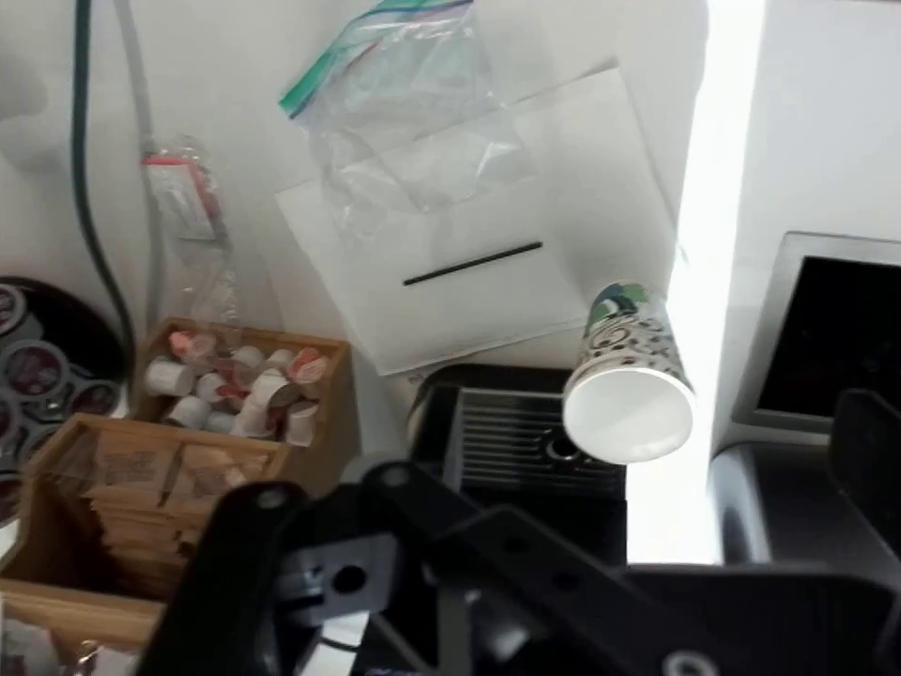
**Before the grasp: does the cup at (626, 395) fit within a 4 in grip aperture? Answer yes or no.**
Yes.

**What distance separates the cup at (626, 395) from the camera? Tell me briefly.**
The cup at (626, 395) has a depth from the camera of 17.0 in.

